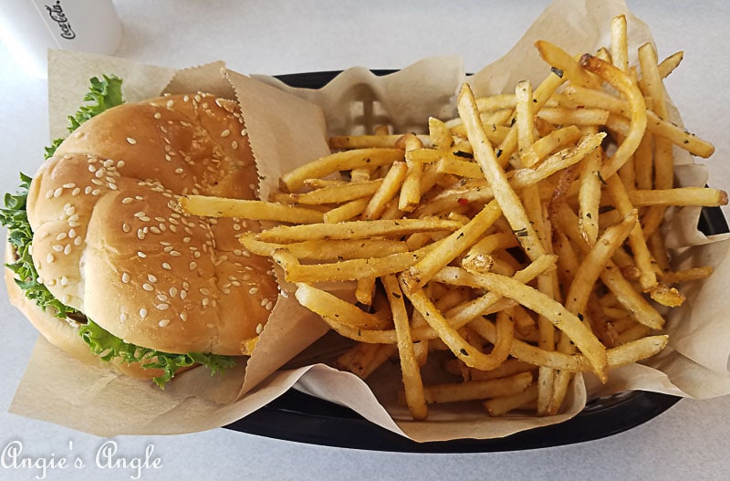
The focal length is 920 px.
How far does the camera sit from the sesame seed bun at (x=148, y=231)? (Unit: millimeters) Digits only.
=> 391
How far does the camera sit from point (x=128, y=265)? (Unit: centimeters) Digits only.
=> 38.3
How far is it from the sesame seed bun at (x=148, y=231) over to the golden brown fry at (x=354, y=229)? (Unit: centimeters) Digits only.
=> 8.9
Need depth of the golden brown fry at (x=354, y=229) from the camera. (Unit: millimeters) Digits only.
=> 384
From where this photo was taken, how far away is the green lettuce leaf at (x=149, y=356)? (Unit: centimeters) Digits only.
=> 39.4
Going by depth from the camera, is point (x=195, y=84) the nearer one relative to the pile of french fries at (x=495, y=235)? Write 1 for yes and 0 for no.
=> 0
